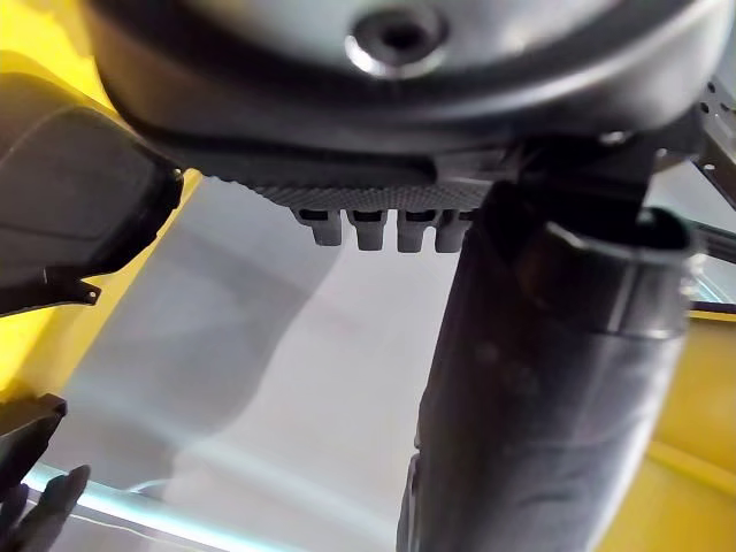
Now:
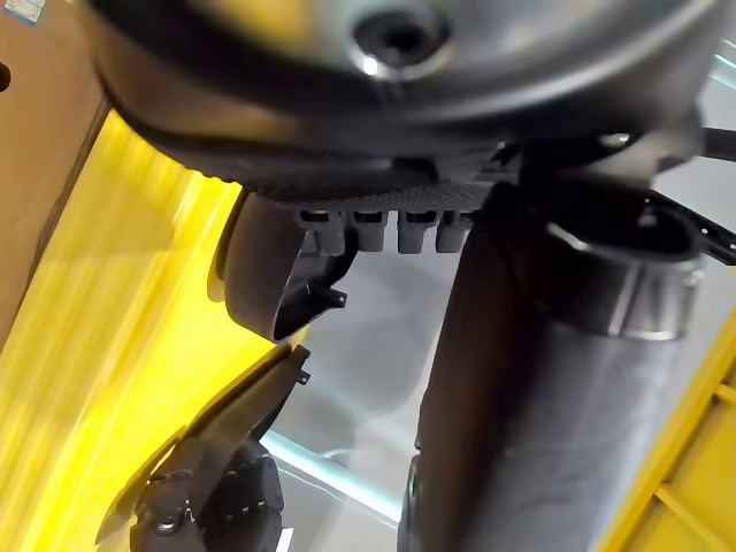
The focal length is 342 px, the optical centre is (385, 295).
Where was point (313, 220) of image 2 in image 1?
on the gripper
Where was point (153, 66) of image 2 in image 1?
on the gripper
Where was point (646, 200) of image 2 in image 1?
on the gripper
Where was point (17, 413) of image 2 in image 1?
out of view
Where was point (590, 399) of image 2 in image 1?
on the gripper
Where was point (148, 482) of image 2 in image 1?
out of view
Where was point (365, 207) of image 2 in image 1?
on the gripper
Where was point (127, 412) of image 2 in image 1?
out of view
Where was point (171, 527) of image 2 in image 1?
out of view
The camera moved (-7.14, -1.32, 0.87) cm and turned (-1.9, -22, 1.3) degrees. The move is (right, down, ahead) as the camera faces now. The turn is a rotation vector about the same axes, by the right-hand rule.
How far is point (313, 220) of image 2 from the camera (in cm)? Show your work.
In image 1: it moves with the camera, so can't triangulate
Estimated depth ≈ 10.6 cm
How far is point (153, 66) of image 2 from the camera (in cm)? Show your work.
In image 1: it moves with the camera, so can't triangulate
Estimated depth ≈ 4.2 cm
